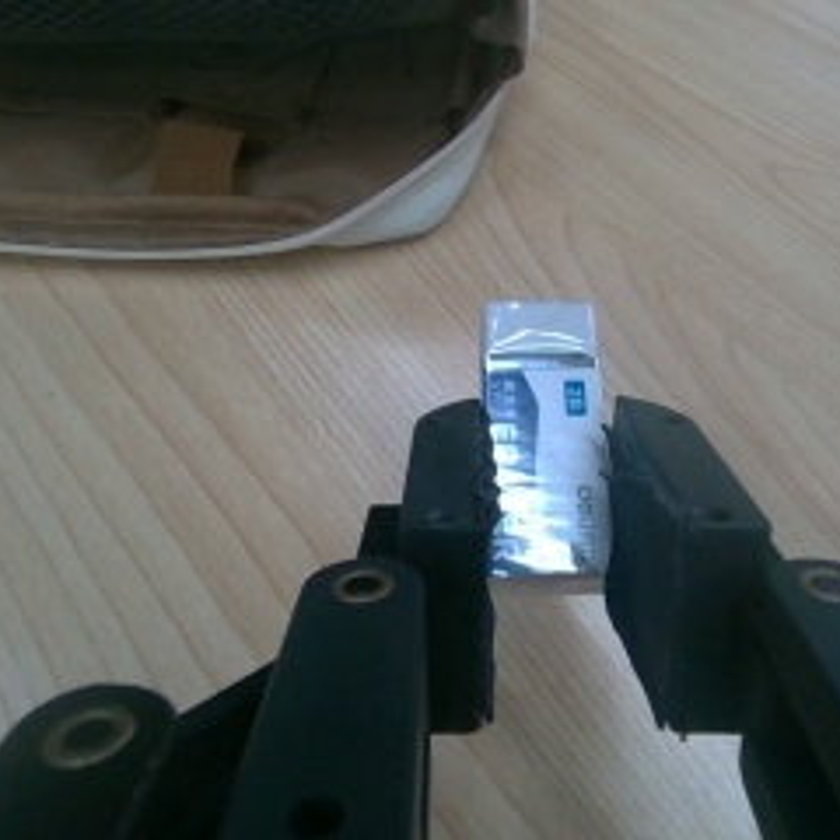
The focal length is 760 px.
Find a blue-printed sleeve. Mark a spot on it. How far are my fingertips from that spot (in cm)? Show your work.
Where the fingertips would meet: pixel (542, 463), depth ≈ 11.2 cm
Blue-printed sleeve: pixel (544, 460), depth ≈ 9.0 cm
Forward = object depth - fingertip depth = 9.0 - 11.2 = -2.2 cm
Right of the fingertips ≈ -0.1 cm
Down from the fingertips ≈ -0.2 cm
Total distance = √(forward² + right² + down²) = √((-2.2)² + (-0.1)² + (-0.2)²) = 2.2 cm
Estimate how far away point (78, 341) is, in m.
0.19
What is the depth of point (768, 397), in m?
0.17
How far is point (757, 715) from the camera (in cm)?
7.1
